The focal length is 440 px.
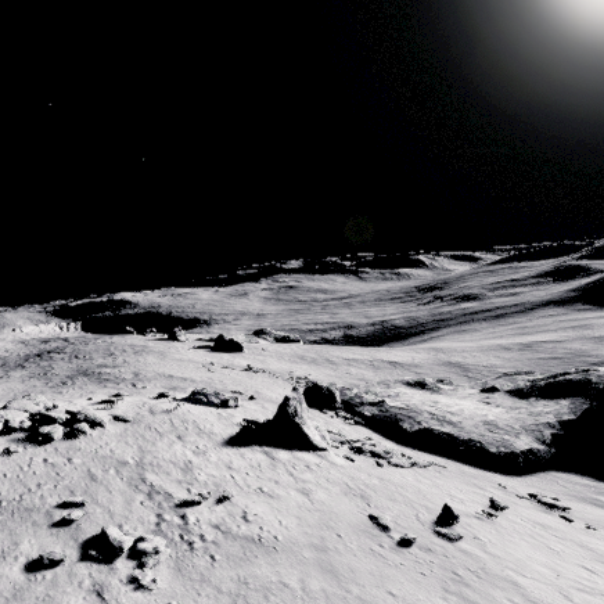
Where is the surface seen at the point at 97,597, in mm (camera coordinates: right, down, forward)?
(-5085, 7381, 10802)

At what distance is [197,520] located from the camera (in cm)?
1484

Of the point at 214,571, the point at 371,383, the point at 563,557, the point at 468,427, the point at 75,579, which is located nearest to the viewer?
the point at 75,579

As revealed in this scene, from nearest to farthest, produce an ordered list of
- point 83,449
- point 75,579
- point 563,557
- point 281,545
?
point 75,579 < point 281,545 < point 563,557 < point 83,449

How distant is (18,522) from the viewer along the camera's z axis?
42.6 feet

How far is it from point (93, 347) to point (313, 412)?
4555cm

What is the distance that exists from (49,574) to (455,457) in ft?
81.8

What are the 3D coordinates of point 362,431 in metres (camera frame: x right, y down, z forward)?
(4.31, 9.51, 32.20)

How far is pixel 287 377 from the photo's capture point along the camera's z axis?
52.2 meters

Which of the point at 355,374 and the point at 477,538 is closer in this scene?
the point at 477,538

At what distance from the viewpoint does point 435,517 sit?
59.6 feet

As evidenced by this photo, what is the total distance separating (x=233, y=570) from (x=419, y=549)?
6579mm

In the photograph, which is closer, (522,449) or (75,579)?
(75,579)

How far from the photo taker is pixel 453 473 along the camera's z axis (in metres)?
25.7

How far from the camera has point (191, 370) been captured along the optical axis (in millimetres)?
47240

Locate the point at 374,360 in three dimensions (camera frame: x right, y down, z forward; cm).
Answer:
(1144, 963, 7074)

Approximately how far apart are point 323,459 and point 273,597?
434 inches

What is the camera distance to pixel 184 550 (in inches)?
519

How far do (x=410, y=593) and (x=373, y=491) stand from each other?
6989mm

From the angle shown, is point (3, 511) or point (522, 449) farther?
point (522, 449)

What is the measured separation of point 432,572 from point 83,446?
14.3m

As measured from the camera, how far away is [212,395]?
28764mm

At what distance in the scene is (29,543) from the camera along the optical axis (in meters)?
12.3
